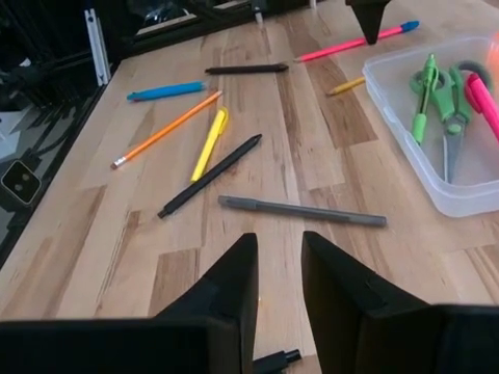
- the pink marker at column 494, row 108 horizontal offset from tool tip (centimeters; use signs: + is right): 20.8
- distance camera to the pink marker at column 494, row 108 (centimeters): 29.2
- wrist frame vert delta from the gripper axis to the pink marker at column 494, row 108 (centimeters; count up as positive): 1.8
